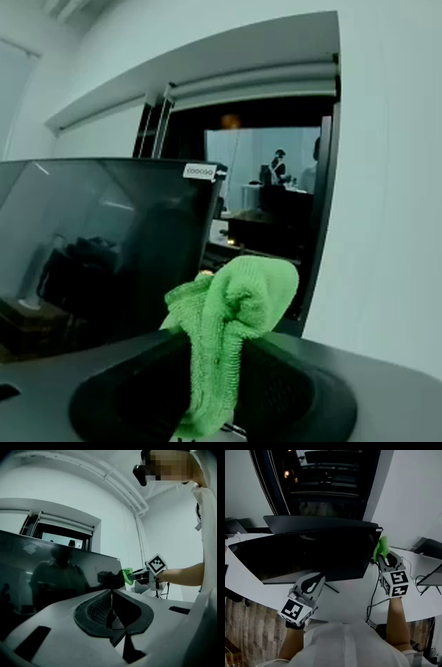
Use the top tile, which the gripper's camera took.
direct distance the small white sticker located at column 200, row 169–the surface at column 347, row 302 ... 361 millimeters
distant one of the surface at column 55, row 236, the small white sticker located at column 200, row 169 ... The surface at column 55, row 236
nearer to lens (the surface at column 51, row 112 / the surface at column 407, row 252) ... The surface at column 407, row 252
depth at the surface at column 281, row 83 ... 668 millimeters
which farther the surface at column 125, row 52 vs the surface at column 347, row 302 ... The surface at column 125, row 52
